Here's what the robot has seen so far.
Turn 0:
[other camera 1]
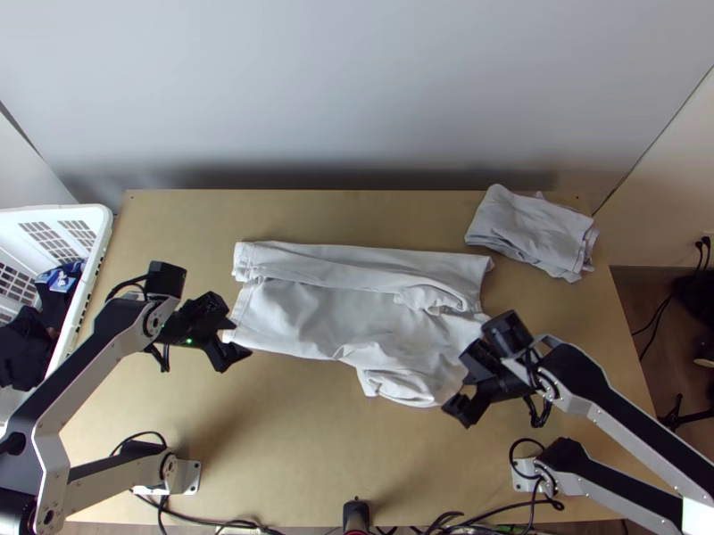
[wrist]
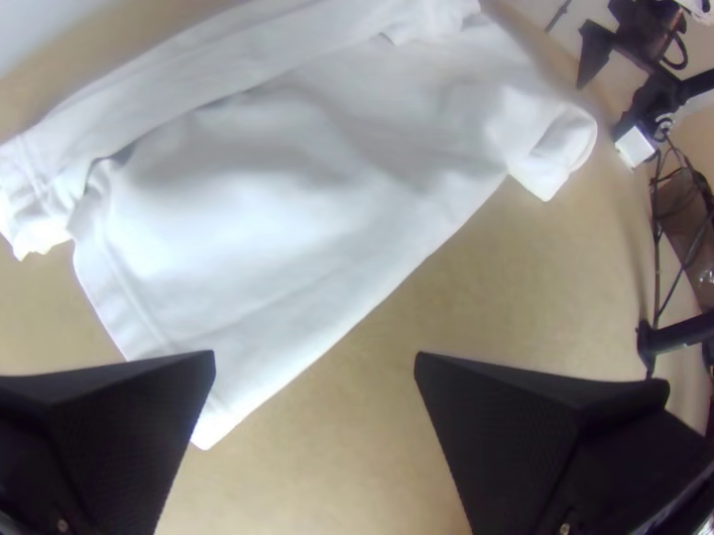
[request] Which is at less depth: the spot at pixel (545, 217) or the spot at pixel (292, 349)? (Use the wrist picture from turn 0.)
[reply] the spot at pixel (292, 349)
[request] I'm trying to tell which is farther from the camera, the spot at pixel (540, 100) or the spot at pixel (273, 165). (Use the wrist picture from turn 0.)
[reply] the spot at pixel (540, 100)
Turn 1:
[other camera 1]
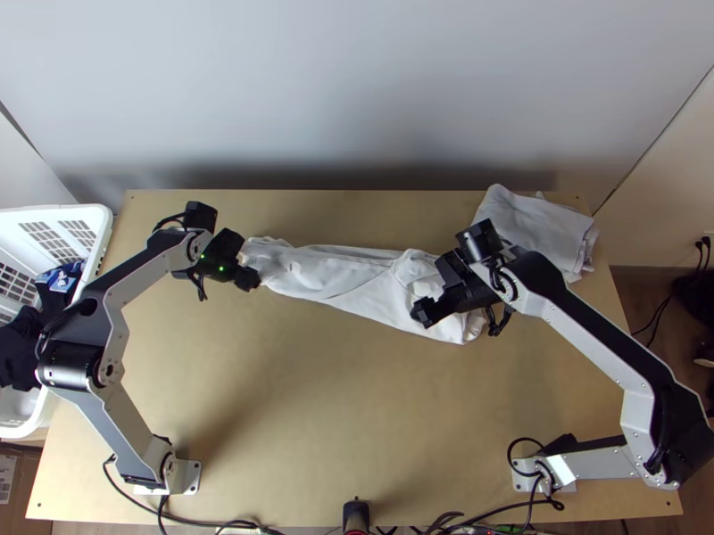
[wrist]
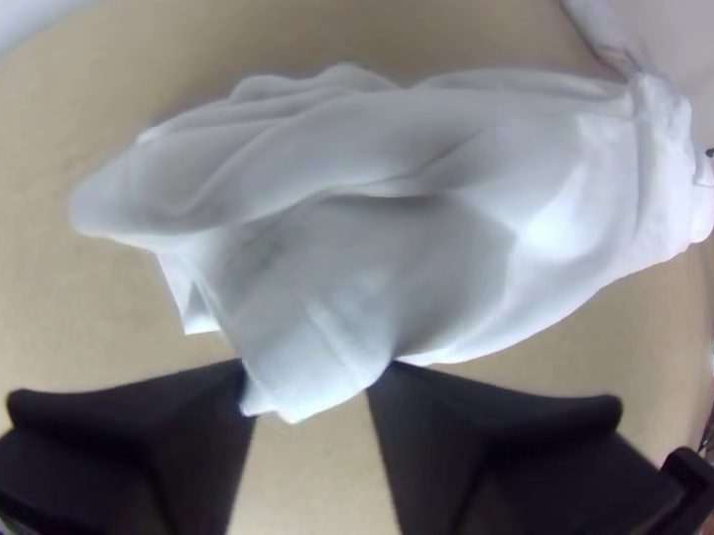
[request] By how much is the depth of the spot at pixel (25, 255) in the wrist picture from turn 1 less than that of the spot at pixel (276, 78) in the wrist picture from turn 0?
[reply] 13.1 centimetres
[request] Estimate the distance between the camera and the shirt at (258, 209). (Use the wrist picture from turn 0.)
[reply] ~18.4 centimetres
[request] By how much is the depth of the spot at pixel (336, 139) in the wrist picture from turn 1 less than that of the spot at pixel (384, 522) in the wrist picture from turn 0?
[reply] 2.0 centimetres
